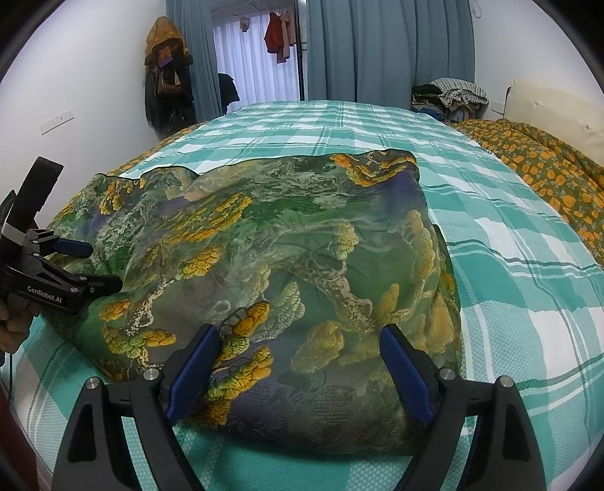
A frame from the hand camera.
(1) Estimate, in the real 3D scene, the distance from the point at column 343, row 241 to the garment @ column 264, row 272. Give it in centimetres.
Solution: 4.9 centimetres or so.
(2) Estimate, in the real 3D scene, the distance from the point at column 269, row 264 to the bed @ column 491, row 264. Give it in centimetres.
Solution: 23.5 centimetres or so.
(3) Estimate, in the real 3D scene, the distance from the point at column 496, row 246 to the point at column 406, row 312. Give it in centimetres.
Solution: 23.1 centimetres or so.
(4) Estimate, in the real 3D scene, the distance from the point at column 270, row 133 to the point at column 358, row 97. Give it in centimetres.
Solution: 177.2 centimetres or so.
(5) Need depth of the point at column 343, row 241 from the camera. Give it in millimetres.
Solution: Roughly 135 millimetres from the viewpoint.
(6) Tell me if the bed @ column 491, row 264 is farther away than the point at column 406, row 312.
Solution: Yep.
